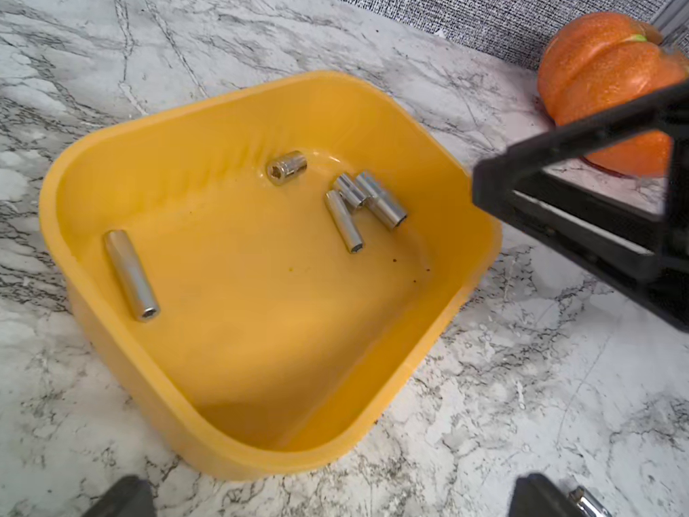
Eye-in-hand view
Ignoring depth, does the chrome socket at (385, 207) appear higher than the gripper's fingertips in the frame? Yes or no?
yes
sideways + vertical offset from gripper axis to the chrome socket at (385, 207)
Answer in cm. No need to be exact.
4 right, 4 down
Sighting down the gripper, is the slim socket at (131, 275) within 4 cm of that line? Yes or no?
no
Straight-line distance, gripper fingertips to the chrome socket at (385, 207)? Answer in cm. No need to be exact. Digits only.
24
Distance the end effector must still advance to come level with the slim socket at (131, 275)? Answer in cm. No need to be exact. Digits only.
12
